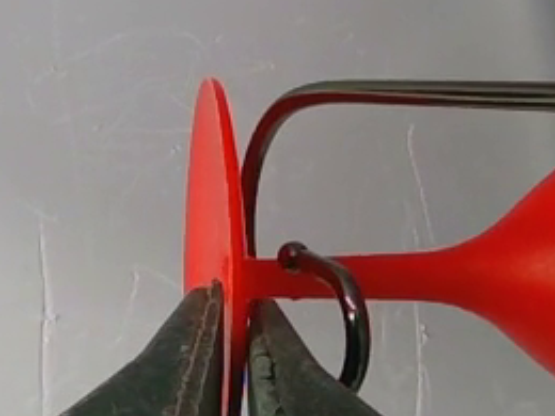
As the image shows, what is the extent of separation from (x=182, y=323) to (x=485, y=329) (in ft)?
1.19

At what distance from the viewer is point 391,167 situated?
0.46m

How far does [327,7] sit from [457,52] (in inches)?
3.52

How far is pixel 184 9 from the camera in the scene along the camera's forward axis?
16.68 inches

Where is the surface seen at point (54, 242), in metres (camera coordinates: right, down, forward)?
(-0.098, 0.015, 0.363)

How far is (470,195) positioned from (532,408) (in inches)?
4.79

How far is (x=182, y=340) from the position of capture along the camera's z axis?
115 mm

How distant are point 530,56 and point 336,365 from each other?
245 millimetres

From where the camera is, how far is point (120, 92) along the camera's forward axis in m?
0.40

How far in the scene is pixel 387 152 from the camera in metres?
0.46

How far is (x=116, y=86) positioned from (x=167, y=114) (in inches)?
1.10

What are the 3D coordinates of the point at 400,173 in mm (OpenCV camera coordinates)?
(67, -19, 460)

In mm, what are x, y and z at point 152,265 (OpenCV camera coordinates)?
(-57, 26, 381)

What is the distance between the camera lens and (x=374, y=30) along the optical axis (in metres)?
0.48

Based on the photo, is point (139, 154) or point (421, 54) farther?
point (421, 54)

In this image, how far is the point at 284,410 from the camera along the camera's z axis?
91mm

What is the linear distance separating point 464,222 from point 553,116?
4.14 inches

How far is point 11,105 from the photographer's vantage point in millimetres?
369

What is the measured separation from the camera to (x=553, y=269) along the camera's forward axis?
0.19 metres
